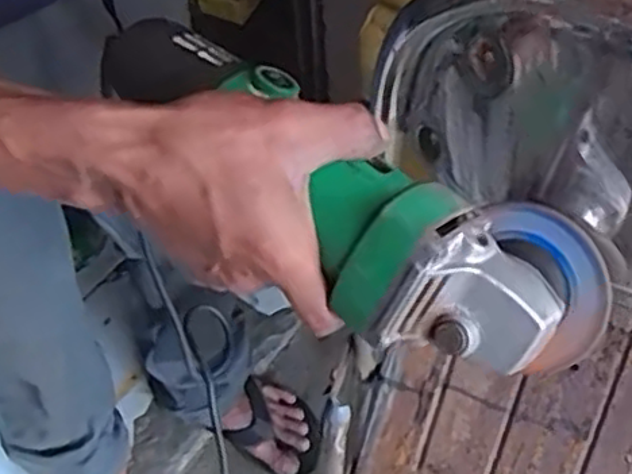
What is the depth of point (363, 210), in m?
0.342
